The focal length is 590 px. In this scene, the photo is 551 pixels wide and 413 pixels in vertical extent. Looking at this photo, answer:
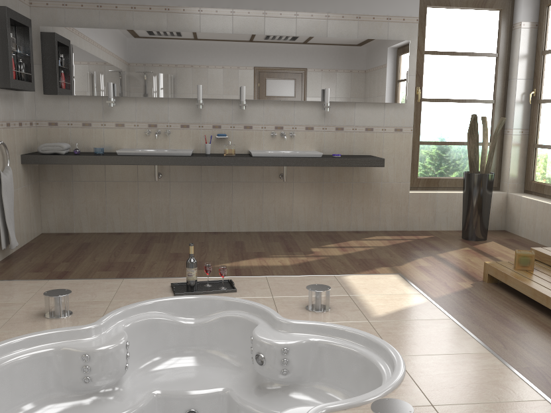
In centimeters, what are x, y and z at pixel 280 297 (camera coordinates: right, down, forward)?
(3, 58, 375)

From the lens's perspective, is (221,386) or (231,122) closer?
(221,386)

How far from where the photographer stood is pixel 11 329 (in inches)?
124

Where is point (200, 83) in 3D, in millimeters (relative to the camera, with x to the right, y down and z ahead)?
(-702, -1151, 5573)

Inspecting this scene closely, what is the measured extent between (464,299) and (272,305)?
124 cm

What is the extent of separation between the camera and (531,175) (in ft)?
19.6

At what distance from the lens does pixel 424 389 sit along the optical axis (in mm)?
2471

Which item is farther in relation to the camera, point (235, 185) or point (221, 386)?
point (235, 185)

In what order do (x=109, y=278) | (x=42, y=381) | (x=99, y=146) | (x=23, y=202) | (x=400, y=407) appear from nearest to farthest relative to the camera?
(x=400, y=407) → (x=42, y=381) → (x=109, y=278) → (x=23, y=202) → (x=99, y=146)

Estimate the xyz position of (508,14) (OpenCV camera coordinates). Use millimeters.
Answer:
(2394, -1971, 6018)

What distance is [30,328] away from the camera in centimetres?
316

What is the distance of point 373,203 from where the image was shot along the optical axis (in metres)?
6.00

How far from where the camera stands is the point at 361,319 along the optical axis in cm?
334

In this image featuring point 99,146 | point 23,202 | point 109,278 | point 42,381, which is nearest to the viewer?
point 42,381

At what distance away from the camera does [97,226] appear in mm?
5757

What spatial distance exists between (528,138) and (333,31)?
2.31 meters

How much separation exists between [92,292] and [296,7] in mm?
3351

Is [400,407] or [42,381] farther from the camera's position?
[42,381]

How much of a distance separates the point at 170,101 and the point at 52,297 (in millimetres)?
2788

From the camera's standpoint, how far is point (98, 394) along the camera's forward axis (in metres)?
3.14

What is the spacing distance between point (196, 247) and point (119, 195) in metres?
1.10

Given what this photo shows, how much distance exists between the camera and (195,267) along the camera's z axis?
12.6ft

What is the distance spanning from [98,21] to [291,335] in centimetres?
371
